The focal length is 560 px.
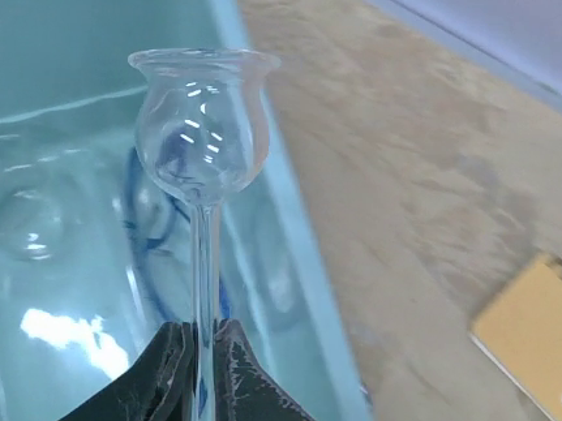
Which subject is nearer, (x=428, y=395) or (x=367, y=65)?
(x=428, y=395)

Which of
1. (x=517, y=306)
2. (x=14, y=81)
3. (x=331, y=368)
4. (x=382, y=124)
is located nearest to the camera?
(x=331, y=368)

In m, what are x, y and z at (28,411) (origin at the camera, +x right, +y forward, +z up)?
(-0.155, 0.325, -0.123)

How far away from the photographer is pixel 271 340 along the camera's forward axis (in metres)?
0.333

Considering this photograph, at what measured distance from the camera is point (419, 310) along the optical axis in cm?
38.4

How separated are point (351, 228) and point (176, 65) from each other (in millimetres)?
268

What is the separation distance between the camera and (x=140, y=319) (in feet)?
1.152

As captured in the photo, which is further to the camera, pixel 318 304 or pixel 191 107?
pixel 318 304

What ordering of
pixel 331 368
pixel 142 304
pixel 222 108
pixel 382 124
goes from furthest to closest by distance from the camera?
pixel 382 124 > pixel 142 304 > pixel 331 368 > pixel 222 108

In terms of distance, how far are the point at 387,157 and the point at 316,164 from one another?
53 mm

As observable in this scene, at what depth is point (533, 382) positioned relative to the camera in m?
0.374

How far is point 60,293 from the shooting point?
348mm

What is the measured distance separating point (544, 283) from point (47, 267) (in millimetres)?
332

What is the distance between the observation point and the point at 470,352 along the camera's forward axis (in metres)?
0.381

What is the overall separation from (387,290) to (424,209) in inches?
2.57

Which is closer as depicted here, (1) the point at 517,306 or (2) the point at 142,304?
(2) the point at 142,304

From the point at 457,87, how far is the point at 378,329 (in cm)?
19.4

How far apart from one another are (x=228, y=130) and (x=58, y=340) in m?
0.259

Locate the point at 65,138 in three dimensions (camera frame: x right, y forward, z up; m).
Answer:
(-0.139, 0.352, 0.046)

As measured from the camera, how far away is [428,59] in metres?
0.443

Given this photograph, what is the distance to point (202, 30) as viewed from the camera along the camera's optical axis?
0.901ft

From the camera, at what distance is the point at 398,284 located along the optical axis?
387mm

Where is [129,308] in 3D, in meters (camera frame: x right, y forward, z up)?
(-0.098, 0.352, -0.063)
